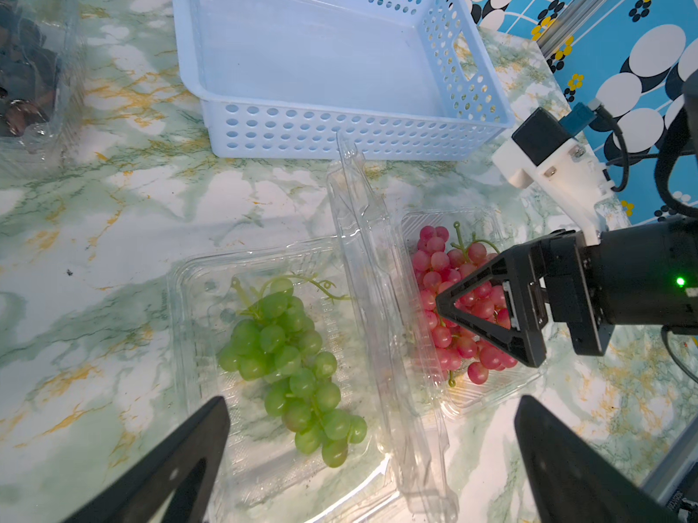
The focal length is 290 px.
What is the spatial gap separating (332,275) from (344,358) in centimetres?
7.3

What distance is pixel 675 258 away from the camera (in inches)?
5.65

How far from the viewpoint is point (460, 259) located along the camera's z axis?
0.299 meters

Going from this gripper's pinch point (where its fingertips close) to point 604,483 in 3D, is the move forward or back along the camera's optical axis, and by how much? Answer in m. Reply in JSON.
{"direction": "back", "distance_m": 0.038}

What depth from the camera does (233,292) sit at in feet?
0.829

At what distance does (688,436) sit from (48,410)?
712 millimetres

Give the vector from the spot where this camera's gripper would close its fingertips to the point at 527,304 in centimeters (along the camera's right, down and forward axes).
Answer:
(9.6, -2.2, 6.5)

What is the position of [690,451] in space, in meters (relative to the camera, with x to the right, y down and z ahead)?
(0.474, 0.248, 0.392)

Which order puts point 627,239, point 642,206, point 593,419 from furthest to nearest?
point 642,206
point 593,419
point 627,239

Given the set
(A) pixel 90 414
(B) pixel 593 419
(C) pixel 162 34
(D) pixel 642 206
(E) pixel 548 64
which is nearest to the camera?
(A) pixel 90 414

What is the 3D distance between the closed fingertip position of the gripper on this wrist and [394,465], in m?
0.201

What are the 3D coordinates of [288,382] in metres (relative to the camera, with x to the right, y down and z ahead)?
(-0.044, 0.083, 0.225)

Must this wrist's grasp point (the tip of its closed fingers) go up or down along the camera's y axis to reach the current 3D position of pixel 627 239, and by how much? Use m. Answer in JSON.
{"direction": "up", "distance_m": 0.057}

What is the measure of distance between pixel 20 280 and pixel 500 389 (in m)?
0.413

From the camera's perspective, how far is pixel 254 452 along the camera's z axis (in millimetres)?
228

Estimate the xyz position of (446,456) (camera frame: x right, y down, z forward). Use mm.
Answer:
(90, 168, 274)

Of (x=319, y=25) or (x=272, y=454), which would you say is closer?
(x=272, y=454)

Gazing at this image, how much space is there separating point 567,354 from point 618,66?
0.579m

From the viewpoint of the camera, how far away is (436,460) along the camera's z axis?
0.271 metres

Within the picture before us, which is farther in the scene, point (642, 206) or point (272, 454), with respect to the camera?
point (642, 206)

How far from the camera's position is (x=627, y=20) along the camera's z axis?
0.517m

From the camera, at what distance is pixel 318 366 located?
0.227 meters

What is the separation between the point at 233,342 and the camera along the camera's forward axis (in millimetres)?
226

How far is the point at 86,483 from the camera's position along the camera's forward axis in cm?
19.5

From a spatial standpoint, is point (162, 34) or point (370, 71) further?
point (370, 71)

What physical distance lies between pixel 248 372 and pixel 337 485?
11.1 centimetres

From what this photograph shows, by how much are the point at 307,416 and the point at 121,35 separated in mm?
362
